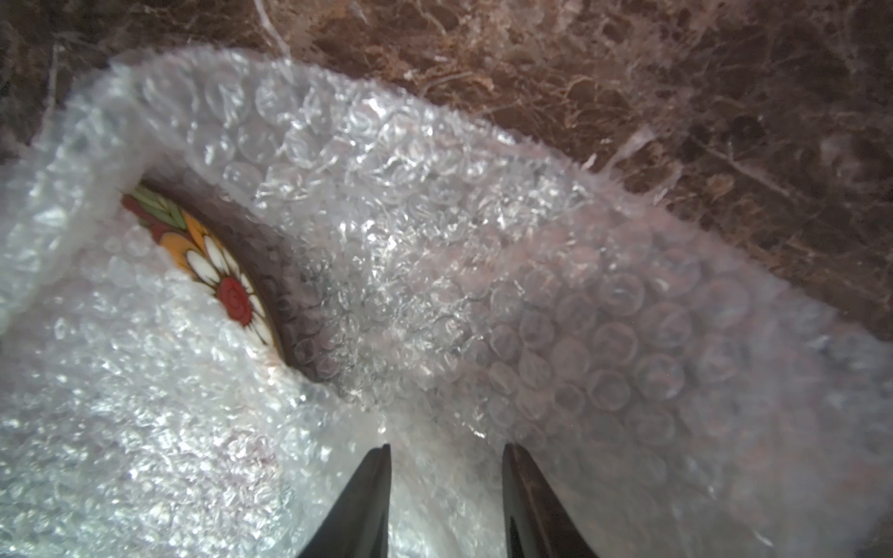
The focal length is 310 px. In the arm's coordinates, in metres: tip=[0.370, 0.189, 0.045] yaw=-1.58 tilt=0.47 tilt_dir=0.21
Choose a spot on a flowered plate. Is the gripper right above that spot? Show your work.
Flowered plate: pixel (200, 254)
Spot straight below the gripper: (450, 429)
Error right in the image ≈ -0.090 m
Error up in the image ≈ 0.059 m
Image right, in the arm's axes = (cos(yaw), sin(yaw)) = (cos(-1.58), sin(-1.58)) = (-0.009, -1.000)
Image up, in the arm's axes = (-sin(yaw), cos(yaw)) = (1.000, -0.009)
Move = error right × image right + error up × image up = -0.090 × (-0.009, -1.000) + 0.059 × (1.000, -0.009) = (0.060, 0.089) m
Target = tip + move = (0.370, 0.189) + (0.060, 0.089) = (0.430, 0.278) m
Length of the move = √(0.060² + 0.089²) = 0.107 m
Lined up (within 0.02 m)? 0.107 ≥ 0.02, so no
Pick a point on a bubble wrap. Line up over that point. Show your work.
Bubble wrap: pixel (500, 303)
Spot straight below the gripper: (450, 429)
Error right in the image ≈ 0.018 m
Error up in the image ≈ 0.044 m
Image right, in the arm's axes = (cos(yaw), sin(yaw)) = (cos(-1.58), sin(-1.58)) = (-0.009, -1.000)
Image up, in the arm's axes = (-sin(yaw), cos(yaw)) = (1.000, -0.009)
Move = error right × image right + error up × image up = 0.018 × (-0.009, -1.000) + 0.044 × (1.000, -0.009) = (0.044, -0.018) m
Target = tip + move = (0.370, 0.189) + (0.044, -0.018) = (0.414, 0.171) m
Length of the move = √(0.044² + (-0.018)²) = 0.048 m
Lined up before moving (within 0.02 m)? 0.048 ≥ 0.02, so no
